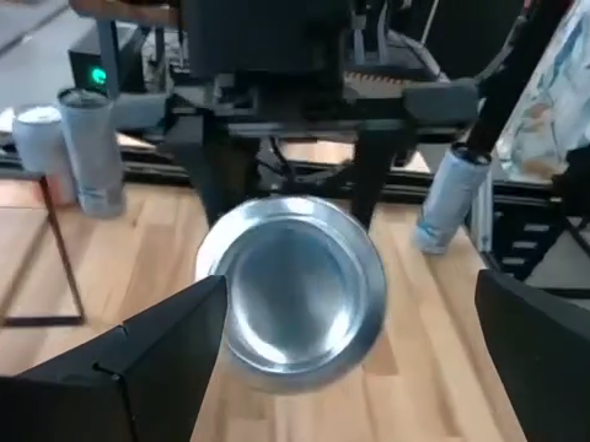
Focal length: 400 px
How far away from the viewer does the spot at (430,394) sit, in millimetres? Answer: It's 407 millimetres away.
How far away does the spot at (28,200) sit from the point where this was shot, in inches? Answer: It's 21.1 inches away.
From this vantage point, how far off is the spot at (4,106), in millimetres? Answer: 2272 millimetres from the camera.
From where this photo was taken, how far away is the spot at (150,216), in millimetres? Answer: Approximately 551 millimetres.
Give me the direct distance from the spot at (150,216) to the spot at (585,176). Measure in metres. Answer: Best guess: 0.715 metres.
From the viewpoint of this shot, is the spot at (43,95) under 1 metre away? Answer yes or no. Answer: No
